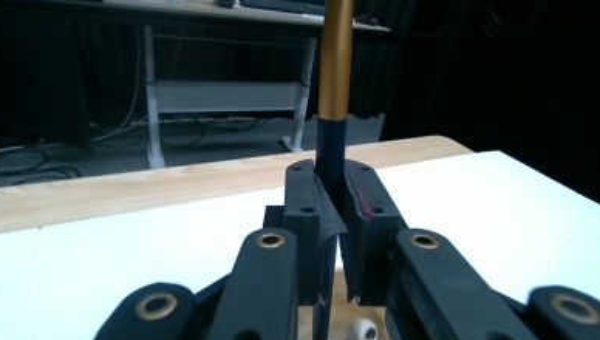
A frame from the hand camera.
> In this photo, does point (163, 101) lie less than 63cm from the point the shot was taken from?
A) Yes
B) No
B
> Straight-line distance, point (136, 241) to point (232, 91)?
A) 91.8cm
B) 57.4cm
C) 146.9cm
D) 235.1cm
C
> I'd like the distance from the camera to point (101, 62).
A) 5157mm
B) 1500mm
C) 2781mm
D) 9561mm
B
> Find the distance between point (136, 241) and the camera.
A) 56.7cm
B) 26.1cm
B
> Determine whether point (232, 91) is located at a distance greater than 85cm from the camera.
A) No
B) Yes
B
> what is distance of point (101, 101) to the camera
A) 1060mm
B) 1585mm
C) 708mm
B
